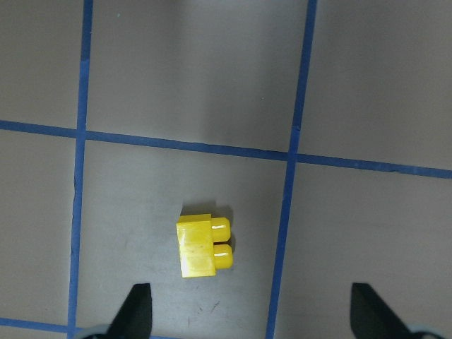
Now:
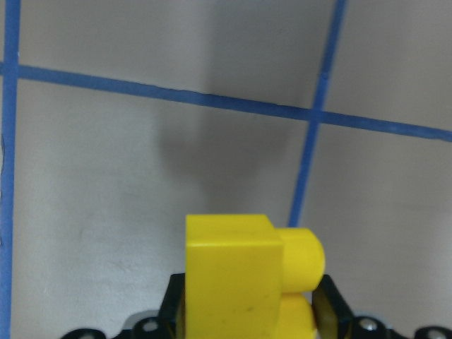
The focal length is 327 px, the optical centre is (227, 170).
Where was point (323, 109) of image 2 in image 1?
[297, 152]
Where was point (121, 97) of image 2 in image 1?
[152, 149]
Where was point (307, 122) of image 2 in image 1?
[286, 162]
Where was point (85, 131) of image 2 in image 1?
[128, 173]
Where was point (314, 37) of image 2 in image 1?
[287, 101]
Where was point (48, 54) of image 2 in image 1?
[105, 123]
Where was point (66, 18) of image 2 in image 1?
[116, 99]
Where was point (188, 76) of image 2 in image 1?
[198, 133]
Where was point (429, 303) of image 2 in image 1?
[401, 306]
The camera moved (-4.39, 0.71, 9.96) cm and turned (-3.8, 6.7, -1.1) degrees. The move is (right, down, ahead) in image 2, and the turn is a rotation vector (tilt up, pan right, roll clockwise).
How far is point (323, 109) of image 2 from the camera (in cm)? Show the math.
Same point in image 1: (297, 152)
Lens distortion: small
Corrected for the turn = (297, 152) rotated by (3.8, -6.7, 1.1) degrees = (259, 132)
Disparity in x = 259 - 323 = -64 px
Pixels from centre = 259 - 227 = 32 px
Depth = (focal length × move right - pixels from centre × move ahead) / disparity = (327 × (-4.39) - 32 × 9.96) / (-64) = (-1435.53 - 318.72) / (-64) = -1754.25 / (-64) = 27.4 cm
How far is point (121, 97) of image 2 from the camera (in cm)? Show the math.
Same point in image 1: (152, 149)
Lens distortion: small
Corrected for the turn = (152, 149) rotated by (3.8, -6.7, 1.1) degrees = (110, 124)
Disparity in y = 124 - 97 = 27 px
Pixels from centre = 124 - 170 = -46 px
Depth = (focal length × move down - pixels from centre × move ahead) / disparity = (327 × 0.71 - (-46) × 9.96) / 27 = (232.17 - (-458.16)) / 27 = 690.33 / 27 = 25.6 cm
